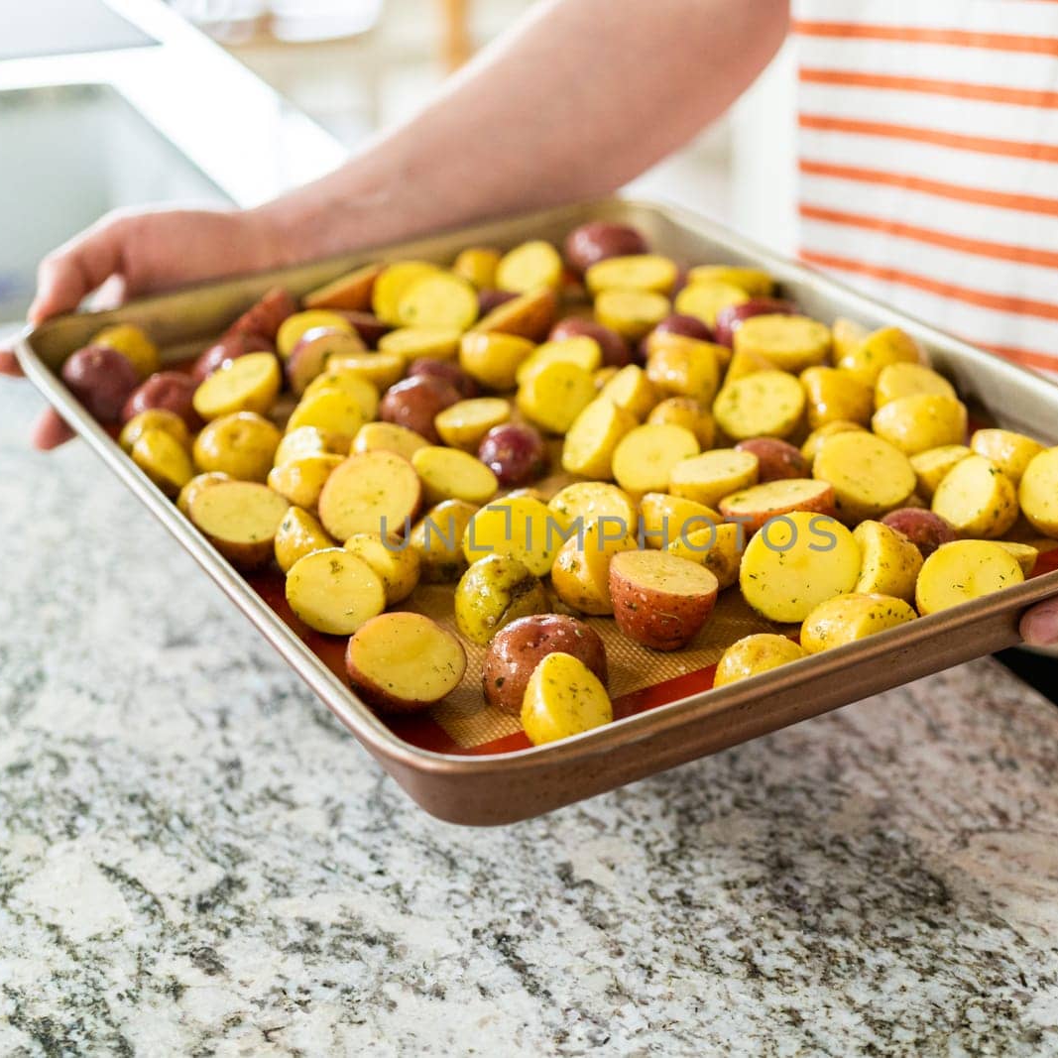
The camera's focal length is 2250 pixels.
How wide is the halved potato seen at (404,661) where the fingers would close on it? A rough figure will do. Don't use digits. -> Three centimetres
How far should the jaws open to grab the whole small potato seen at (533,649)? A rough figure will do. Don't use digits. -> Four centimetres
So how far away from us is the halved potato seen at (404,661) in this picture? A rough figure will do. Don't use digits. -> Seventy-nine centimetres
